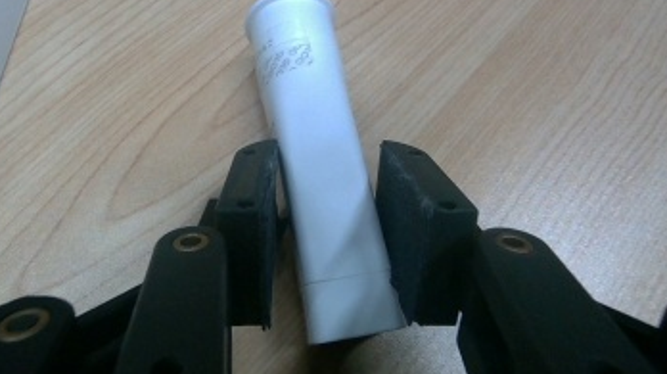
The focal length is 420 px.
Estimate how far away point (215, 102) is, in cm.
12.9
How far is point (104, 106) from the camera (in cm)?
13.0
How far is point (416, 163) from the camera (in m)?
0.084
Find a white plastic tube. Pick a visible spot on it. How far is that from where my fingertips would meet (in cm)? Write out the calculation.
Where the fingertips would meet: at (325, 190), depth ≈ 11.4 cm
White plastic tube: at (344, 269), depth ≈ 8.4 cm
Forward = object depth - fingertip depth = 8.4 - 11.4 = -3.0 cm
Right of the fingertips ≈ 0.1 cm
Down from the fingertips ≈ 1.4 cm
Distance = sqrt(forward^2 + right^2 + down^2) = sqrt((-3.0)^2 + 0.1^2 + 1.4^2) = 3.3 cm
